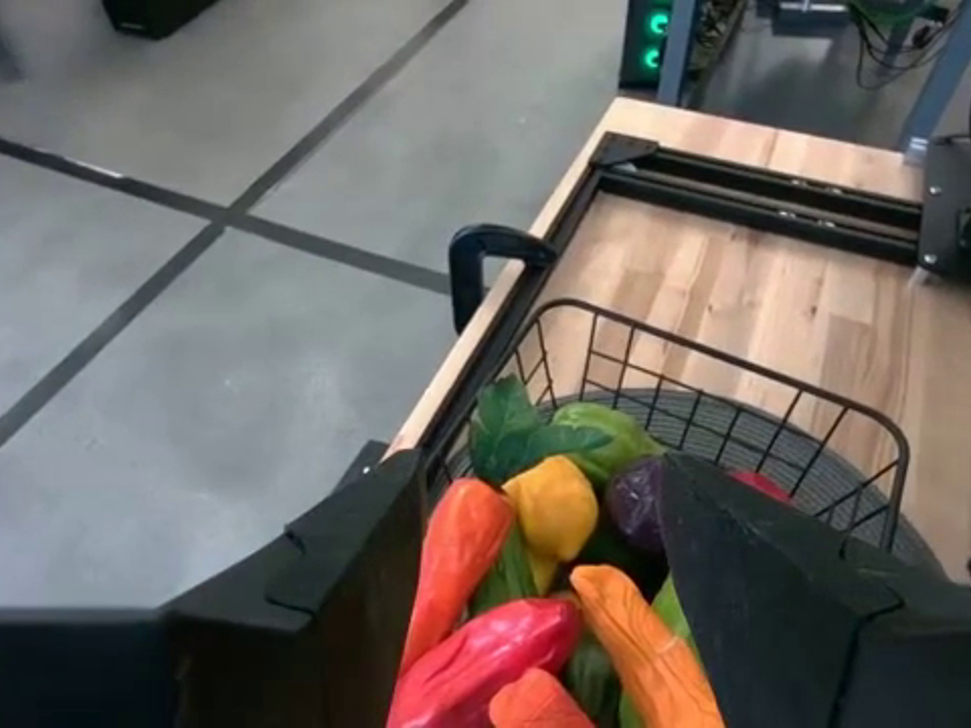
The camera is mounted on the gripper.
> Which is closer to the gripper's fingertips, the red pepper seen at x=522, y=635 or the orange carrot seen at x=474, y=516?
The red pepper
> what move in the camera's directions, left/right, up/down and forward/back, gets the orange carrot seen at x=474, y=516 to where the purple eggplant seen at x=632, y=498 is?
3.5 inches to the right, 0.1 inches up, 1.5 inches forward
